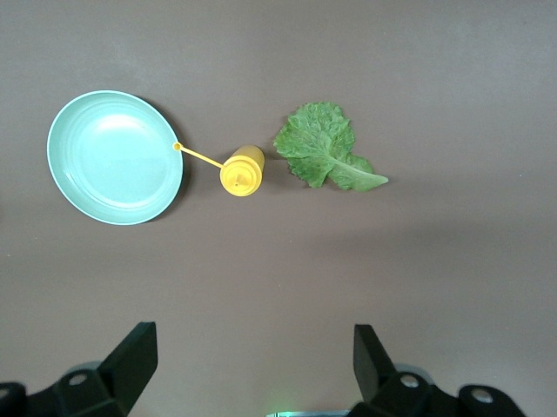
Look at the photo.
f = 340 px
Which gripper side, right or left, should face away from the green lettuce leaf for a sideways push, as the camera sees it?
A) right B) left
B
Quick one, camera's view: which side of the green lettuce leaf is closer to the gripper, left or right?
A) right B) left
B
